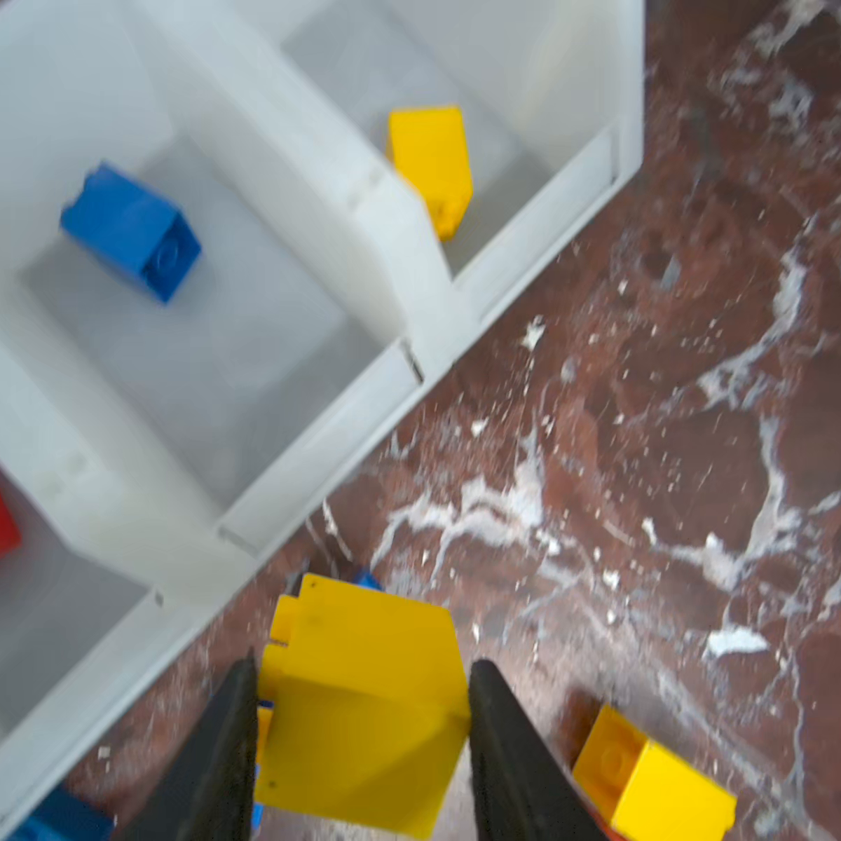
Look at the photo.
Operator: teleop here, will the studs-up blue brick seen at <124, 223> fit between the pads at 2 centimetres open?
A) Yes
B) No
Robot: B
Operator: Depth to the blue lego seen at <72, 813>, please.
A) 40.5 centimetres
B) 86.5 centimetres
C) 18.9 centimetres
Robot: C
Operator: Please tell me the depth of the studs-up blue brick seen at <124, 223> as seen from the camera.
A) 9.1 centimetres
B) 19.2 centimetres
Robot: B
